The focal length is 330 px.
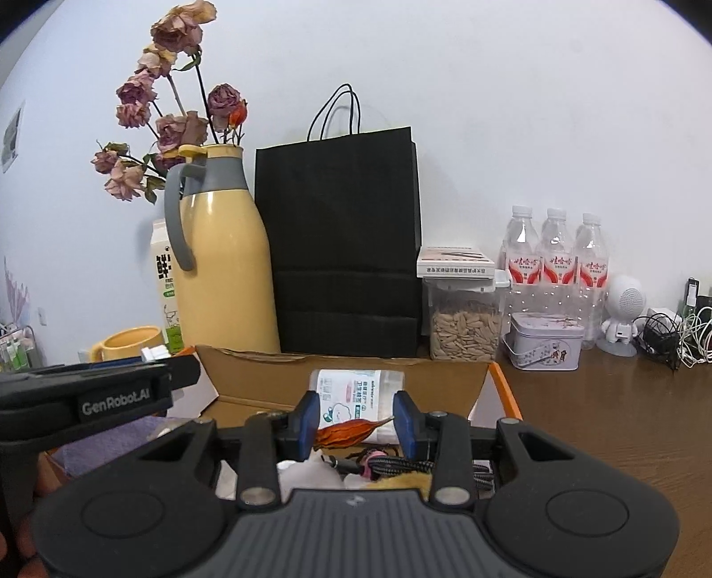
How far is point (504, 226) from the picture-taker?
19.60 inches

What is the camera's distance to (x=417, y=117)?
0.47 metres

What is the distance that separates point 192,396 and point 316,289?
241 mm

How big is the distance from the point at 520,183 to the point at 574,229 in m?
0.12

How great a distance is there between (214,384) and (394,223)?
30.7 centimetres

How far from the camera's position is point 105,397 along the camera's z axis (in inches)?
3.39

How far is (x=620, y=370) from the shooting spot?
379mm

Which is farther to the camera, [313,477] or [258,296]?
[258,296]

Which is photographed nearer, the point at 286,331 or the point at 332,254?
the point at 332,254

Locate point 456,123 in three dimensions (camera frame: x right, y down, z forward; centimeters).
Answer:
(16.6, -32.8, 46.1)

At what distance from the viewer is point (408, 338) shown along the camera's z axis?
467mm

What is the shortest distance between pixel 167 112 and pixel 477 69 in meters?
0.67

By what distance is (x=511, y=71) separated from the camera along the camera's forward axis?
0.40 meters

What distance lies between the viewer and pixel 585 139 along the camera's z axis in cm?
40.3

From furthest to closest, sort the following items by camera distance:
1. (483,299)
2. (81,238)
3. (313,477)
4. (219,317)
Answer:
(81,238) → (483,299) → (219,317) → (313,477)

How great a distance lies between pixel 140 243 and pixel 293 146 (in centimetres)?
52.7

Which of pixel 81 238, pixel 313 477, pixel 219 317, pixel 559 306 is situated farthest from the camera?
pixel 81 238

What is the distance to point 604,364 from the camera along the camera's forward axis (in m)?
0.41

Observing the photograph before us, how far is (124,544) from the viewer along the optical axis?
1.35 inches

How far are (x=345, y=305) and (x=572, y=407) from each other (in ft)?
1.12

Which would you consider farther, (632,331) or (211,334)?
(632,331)

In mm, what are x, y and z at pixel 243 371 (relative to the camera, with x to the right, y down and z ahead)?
(-125, 56, 349)

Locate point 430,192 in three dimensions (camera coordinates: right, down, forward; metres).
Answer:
(0.123, -0.214, 0.512)
